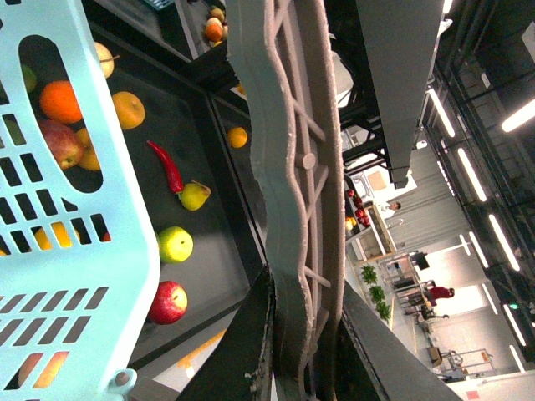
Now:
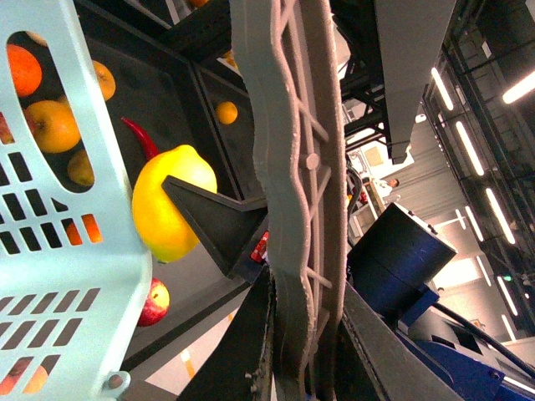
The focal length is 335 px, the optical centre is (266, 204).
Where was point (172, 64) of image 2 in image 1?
[191, 94]
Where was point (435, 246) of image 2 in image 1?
moved
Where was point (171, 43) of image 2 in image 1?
[191, 76]
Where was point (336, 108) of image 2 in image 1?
moved
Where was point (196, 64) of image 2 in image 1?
[212, 94]
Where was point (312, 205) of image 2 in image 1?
moved
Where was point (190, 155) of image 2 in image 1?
moved
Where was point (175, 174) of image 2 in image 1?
moved
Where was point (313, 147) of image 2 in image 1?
moved
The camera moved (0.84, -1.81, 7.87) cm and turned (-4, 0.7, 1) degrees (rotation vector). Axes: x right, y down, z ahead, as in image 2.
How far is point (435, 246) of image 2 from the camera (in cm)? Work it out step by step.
In image 1: it moved, so can't triangulate
Estimated depth ≈ 22.0 cm
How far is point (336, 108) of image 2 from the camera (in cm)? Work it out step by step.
In image 1: it moved, so can't triangulate
Estimated depth ≈ 7.1 cm
